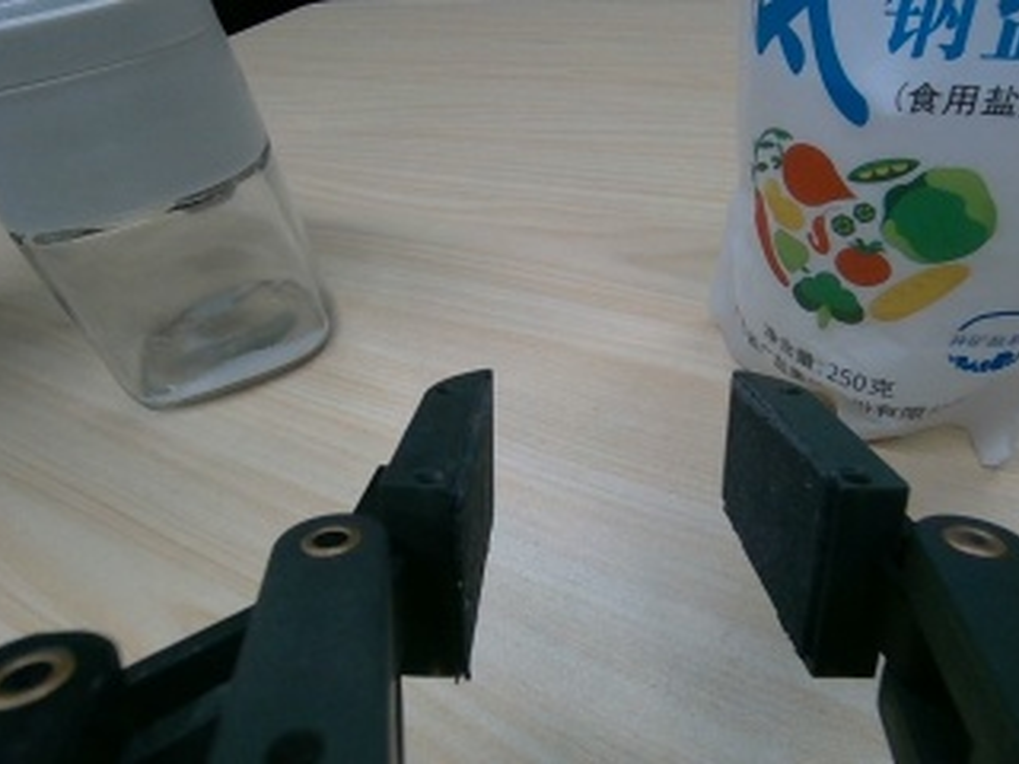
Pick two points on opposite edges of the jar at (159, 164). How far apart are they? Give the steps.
Physical span ≈ 7.1 cm
Edges: (8, 231), (258, 121)
Apparent span = sqrt((258 - 8)^2 + (231 - 121)^2) = 273 px
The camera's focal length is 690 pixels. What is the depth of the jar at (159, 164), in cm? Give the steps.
Distance from the camera = focal length * physical span / apparent span = 690 * 7.1 / 273 = 17.9 cm
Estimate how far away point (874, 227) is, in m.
0.135
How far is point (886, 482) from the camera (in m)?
0.071
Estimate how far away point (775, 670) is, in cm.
14.0
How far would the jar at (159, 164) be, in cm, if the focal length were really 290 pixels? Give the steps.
Distance from the camera = focal length * physical span / apparent span = 290 * 7.1 / 273 = 7.5 cm
